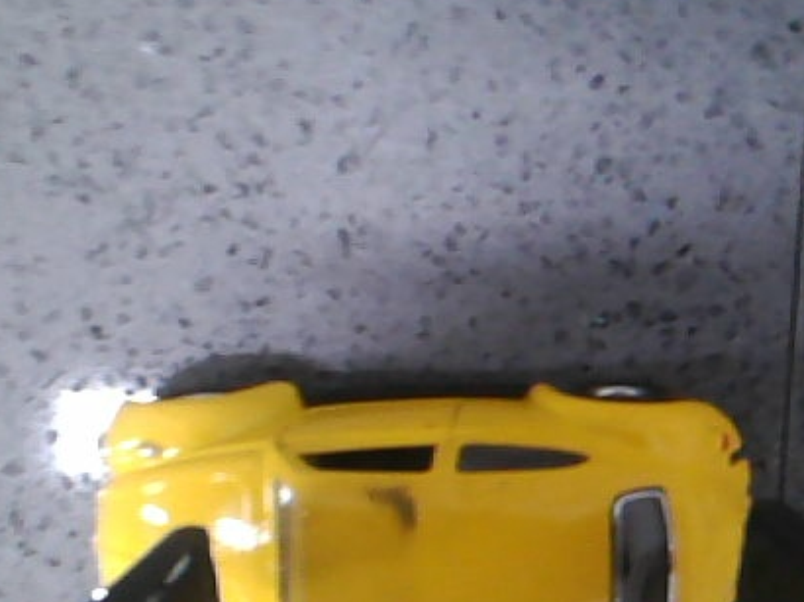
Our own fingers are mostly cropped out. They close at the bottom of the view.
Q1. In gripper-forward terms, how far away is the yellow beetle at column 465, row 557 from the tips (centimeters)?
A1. Still 1.4 cm.

